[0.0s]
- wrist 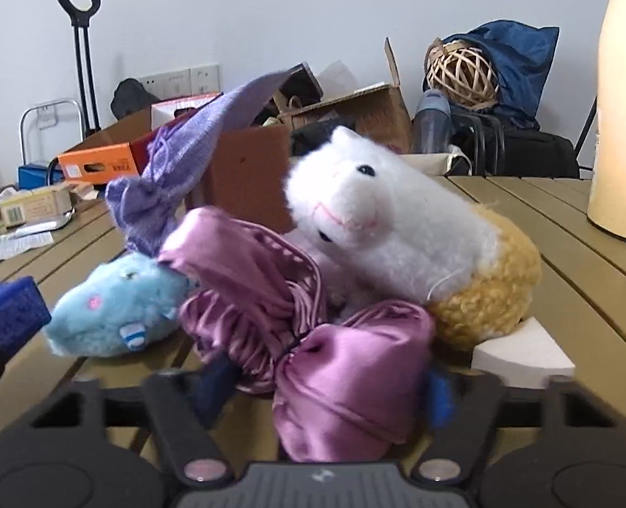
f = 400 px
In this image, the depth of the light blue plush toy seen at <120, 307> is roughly 0.174 m.
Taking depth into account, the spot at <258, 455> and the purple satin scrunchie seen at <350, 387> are 0.054 m apart.
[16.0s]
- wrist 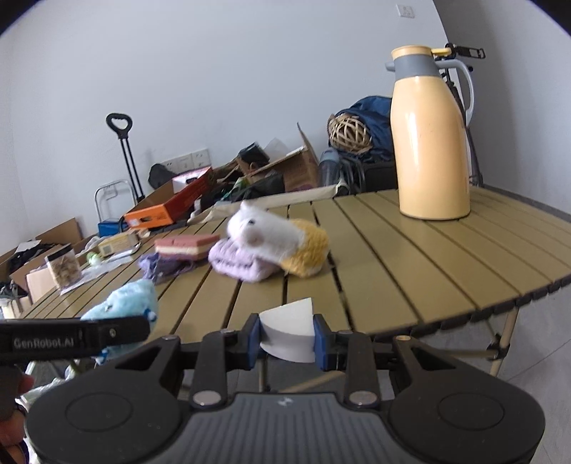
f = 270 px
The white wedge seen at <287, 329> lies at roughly 0.125 m from the camera.
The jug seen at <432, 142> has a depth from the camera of 0.350 m.
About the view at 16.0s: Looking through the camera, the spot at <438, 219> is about 0.398 m away.
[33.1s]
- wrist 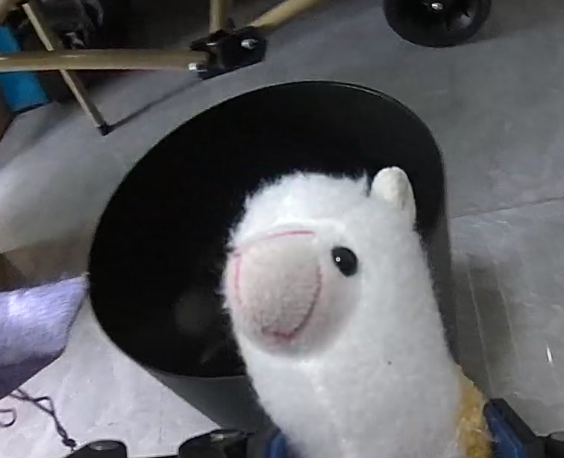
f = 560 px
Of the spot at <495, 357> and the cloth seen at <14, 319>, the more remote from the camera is the spot at <495, 357>.
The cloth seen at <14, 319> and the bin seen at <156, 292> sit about 0.130 m from each other.
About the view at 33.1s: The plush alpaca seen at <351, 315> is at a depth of 0.100 m.
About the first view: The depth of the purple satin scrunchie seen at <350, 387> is 0.104 m.
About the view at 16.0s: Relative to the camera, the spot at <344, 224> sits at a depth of 0.471 m.
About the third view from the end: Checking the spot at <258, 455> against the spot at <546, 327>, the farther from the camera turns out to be the spot at <546, 327>.
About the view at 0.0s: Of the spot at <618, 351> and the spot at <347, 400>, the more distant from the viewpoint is the spot at <618, 351>.
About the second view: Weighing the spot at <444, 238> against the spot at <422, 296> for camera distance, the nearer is the spot at <422, 296>.
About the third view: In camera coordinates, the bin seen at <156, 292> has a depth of 0.392 m.
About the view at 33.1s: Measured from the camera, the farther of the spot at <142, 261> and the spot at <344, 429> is the spot at <142, 261>.
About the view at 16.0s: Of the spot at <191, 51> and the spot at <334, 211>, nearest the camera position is the spot at <334, 211>.
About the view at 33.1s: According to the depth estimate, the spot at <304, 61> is 0.904 m from the camera.
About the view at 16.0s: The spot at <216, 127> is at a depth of 1.136 m.
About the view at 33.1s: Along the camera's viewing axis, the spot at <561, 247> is 0.534 m out.
